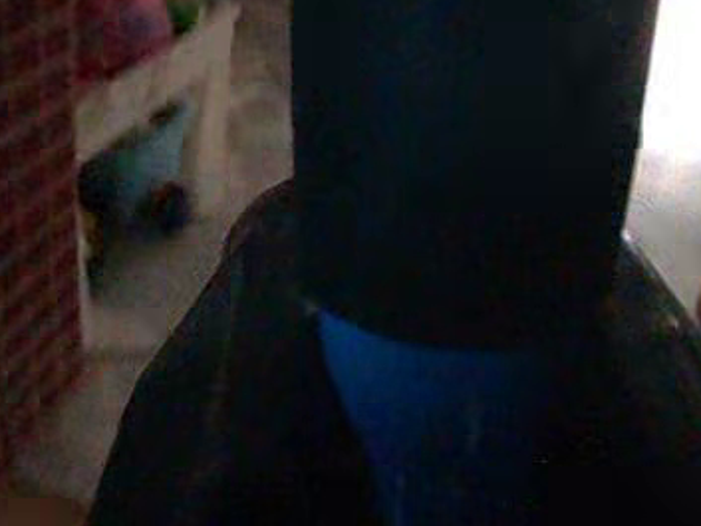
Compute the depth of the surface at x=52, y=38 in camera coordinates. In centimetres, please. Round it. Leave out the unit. 84
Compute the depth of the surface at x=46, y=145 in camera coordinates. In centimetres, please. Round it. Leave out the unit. 90
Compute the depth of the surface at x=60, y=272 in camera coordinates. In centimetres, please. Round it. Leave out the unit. 102
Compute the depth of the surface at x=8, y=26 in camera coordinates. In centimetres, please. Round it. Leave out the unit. 78
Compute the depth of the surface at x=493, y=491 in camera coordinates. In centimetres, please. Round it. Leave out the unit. 7
